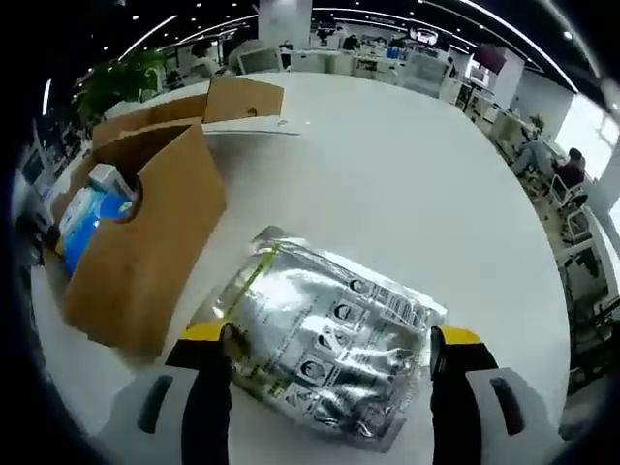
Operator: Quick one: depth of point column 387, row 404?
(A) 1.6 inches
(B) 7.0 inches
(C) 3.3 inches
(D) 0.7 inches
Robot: C
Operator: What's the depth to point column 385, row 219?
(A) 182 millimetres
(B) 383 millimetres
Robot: A
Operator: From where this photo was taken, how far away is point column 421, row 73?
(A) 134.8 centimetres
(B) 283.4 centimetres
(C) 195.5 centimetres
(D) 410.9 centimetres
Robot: A
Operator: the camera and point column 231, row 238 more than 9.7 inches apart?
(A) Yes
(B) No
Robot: B
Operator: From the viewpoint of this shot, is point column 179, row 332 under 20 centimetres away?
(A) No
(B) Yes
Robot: B
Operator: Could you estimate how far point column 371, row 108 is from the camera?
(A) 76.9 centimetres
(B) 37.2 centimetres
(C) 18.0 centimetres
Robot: B
